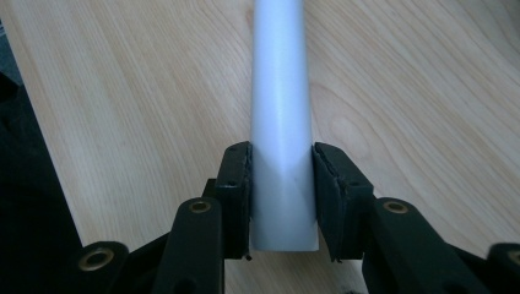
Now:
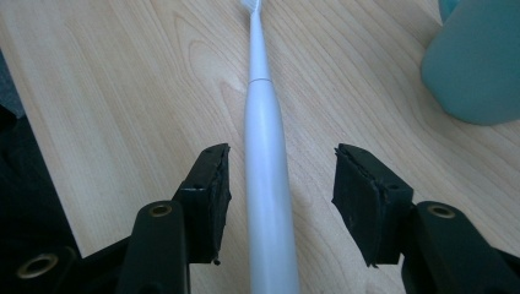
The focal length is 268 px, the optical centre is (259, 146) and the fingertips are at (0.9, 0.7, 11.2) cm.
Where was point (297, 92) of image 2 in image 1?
[344, 18]
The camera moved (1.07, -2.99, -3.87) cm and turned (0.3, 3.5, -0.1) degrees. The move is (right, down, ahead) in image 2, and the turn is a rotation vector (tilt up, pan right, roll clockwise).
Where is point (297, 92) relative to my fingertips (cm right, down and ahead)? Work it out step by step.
In image 1: (344, 18)
Lens distortion: small
Corrected for the turn = (344, 18) rotated by (-0.3, -3.5, 0.1) degrees = (326, 22)
Disparity in y = 22 - 92 = -70 px
Pixels from centre = 22 - 146 = -124 px
Depth = (focal length * move down - pixels from centre * move ahead) / disparity = (268 * (-2.99) - (-124) * (-3.87)) / (-70) = (-801.32 - 479.88) / (-70) = -1281.2 / (-70) = 18.3 cm
Right of the camera = (x - centre x) * depth / focal length = (297 - 259) * 18.3 / 268 = 2.6 cm
Down from the camera = (y - centre y) * depth / focal length = (92 - 146) * 18.3 / 268 = -3.7 cm
Offset = (right, down, depth) - fingertips = (2.6, -3.7, 18.3) - (0.9, 0.7, 11.2) = (1.7, -4.4, 7.1) cm
Between the fingers? no
